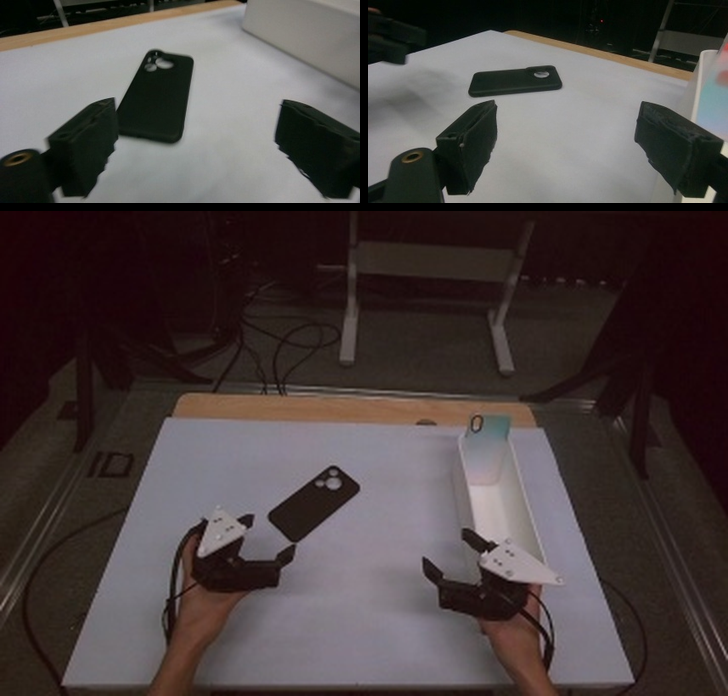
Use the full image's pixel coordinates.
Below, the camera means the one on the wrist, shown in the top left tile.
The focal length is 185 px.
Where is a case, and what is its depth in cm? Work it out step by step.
Position in the image: (157, 99)
Opposite edges: (127, 90), (187, 100)
Size in the image = √((187 - 127)² + (100 - 90)²) = 61 px
Physical size ≈ 7.7 cm
Depth = focal length × physical size / size in the image = 185 × 7.7 / 61 = 23.4 cm
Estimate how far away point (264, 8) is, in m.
0.35
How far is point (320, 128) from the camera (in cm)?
6.9
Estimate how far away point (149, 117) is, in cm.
20.3
